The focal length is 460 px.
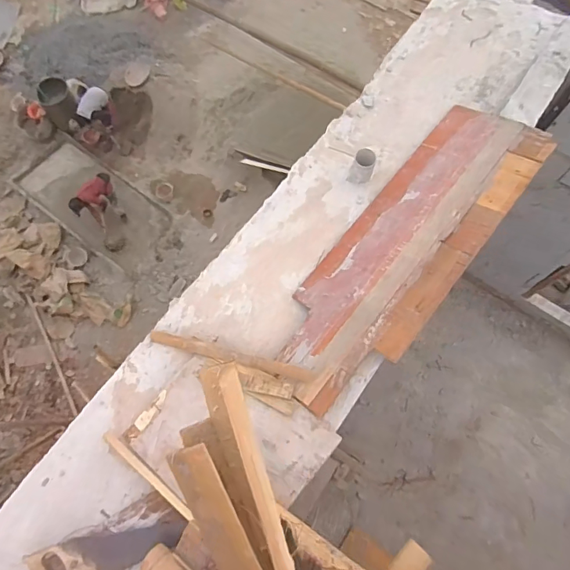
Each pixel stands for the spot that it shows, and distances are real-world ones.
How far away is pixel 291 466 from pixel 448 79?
4.815 ft

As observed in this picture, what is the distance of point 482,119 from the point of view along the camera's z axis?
161.5 cm

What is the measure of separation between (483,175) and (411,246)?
0.35m

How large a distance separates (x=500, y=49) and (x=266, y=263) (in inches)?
48.81

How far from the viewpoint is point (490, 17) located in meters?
1.81

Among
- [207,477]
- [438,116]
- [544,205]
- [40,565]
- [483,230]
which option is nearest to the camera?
[207,477]

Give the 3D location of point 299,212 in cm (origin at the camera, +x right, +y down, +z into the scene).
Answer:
(5.0, -24.8, 157.2)

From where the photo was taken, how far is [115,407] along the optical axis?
1.36m

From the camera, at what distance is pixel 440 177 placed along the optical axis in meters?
1.54

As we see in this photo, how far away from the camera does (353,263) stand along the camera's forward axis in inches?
57.71

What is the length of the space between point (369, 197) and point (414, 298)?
1.359ft

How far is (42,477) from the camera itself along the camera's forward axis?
1270 millimetres

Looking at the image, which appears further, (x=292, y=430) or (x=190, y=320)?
(x=190, y=320)

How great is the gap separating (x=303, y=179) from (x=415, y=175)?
15.04 inches

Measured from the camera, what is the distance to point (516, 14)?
1.82 m

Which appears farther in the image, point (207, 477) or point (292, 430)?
point (292, 430)

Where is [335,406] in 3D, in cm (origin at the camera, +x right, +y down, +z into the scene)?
(14.0, 33.7, 128.8)

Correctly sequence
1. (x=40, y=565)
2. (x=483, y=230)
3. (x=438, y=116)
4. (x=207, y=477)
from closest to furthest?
(x=207, y=477)
(x=40, y=565)
(x=483, y=230)
(x=438, y=116)

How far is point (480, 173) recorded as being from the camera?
1.50 m

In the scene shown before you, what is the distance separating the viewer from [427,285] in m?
1.36

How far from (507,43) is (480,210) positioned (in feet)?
2.67

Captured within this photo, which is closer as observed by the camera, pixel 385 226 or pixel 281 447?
pixel 281 447

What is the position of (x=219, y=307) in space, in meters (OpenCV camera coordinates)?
(-0.206, 0.070, 1.457)
